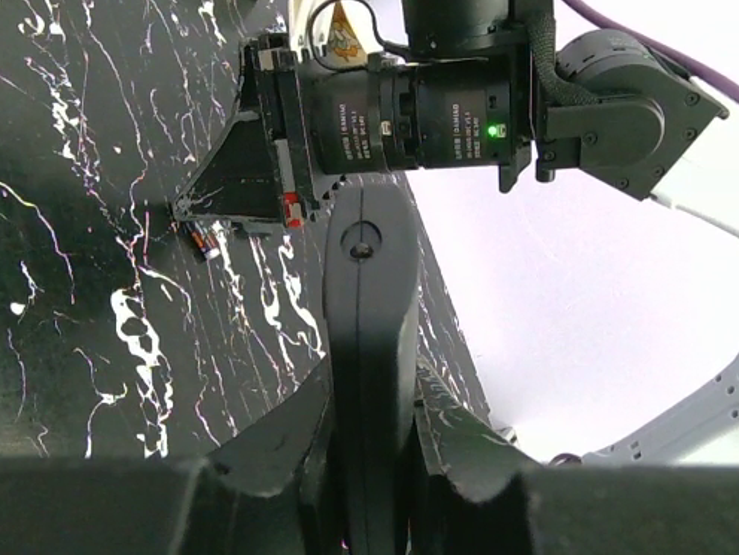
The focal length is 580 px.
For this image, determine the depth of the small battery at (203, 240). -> 38 cm
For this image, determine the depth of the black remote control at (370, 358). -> 8 cm
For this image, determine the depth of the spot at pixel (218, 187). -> 35 cm
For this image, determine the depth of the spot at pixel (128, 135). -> 36 cm
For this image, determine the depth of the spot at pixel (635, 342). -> 79 cm
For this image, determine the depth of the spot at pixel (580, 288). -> 82 cm
